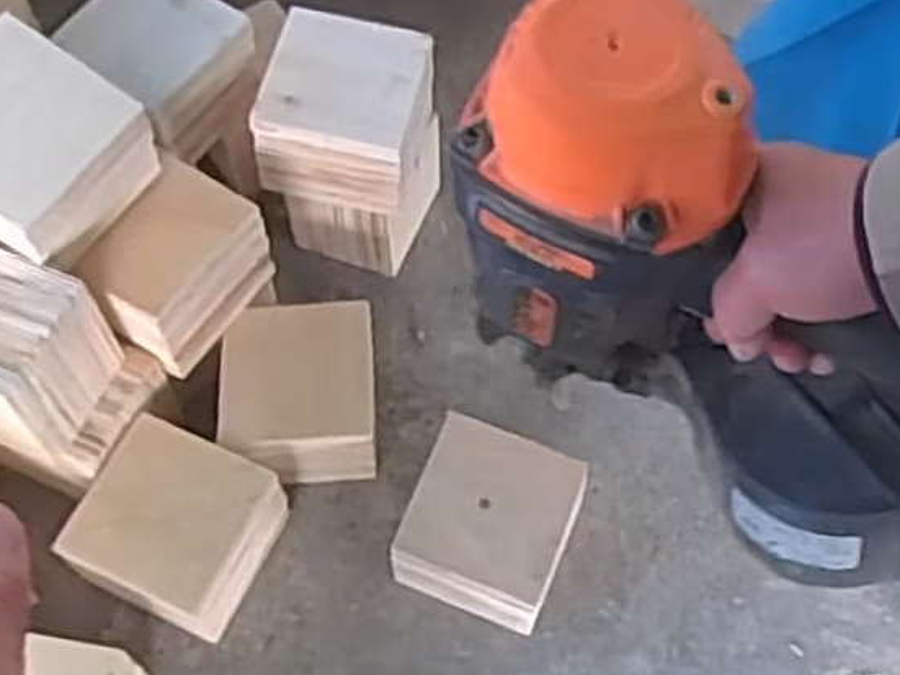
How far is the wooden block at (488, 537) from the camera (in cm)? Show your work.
Endpoints: (523, 436), (452, 606)
Real span ≈ 11.5 cm
Apparent span = √((523 - 452)² + (606 - 436)²) = 184 px
Focal length ≈ 1170 px
Depth = focal length · real span / apparent span = 1170 · 11.5 / 184 = 73.1 cm
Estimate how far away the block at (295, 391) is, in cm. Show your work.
Endpoints: (295, 305), (295, 484)
Real span ≈ 11.8 cm
Apparent span = 484 - 305 = 179 px
Depth = focal length · real span / apparent span = 1170 · 11.8 / 179 = 77.1 cm
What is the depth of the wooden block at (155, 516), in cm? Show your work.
Endpoints: (95, 479), (258, 571)
Real span ≈ 11.7 cm
Apparent span = √((258 - 95)² + (571 - 479)²) = 187 px
Depth = focal length · real span / apparent span = 1170 · 11.7 / 187 = 73.2 cm
